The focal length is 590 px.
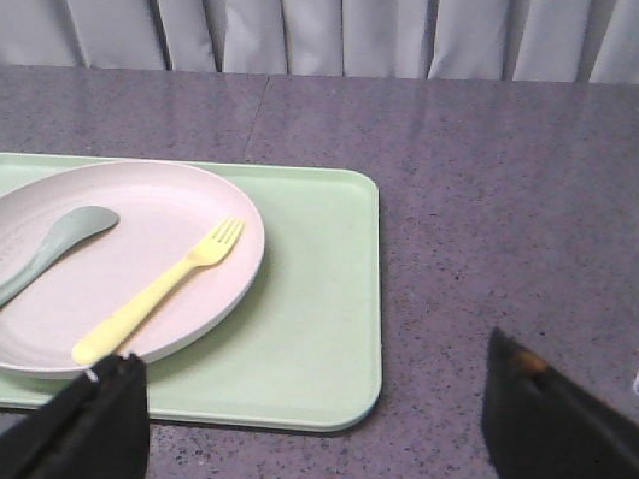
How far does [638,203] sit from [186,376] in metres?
0.402

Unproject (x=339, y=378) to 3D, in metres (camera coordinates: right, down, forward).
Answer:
(0.012, 0.085, 0.366)

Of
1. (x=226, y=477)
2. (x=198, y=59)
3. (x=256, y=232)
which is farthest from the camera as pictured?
(x=198, y=59)

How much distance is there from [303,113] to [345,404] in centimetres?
38.2

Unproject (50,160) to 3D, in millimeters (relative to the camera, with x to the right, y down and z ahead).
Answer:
(-251, -74, 548)

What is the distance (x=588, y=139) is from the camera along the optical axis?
60.9 cm

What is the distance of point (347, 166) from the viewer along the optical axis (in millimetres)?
564

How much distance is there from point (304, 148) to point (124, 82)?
27.2 centimetres

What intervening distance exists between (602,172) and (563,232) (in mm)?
111

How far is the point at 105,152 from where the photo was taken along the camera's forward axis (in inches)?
22.91

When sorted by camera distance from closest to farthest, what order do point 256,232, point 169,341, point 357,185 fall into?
point 169,341, point 256,232, point 357,185

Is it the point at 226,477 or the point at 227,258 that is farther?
the point at 227,258

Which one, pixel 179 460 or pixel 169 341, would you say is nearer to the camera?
pixel 179 460

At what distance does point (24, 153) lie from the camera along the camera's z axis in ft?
1.805

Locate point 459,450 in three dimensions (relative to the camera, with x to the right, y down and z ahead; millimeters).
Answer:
(77, 116, 332)

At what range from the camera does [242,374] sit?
0.367 metres

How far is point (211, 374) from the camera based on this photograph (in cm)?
36.7

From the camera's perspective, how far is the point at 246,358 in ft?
1.239

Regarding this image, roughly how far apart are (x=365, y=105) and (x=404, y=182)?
6.35 inches

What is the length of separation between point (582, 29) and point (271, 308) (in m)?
0.504

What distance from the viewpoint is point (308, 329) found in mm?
397

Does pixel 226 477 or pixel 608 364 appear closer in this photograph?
pixel 226 477

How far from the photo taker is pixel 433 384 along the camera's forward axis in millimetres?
367
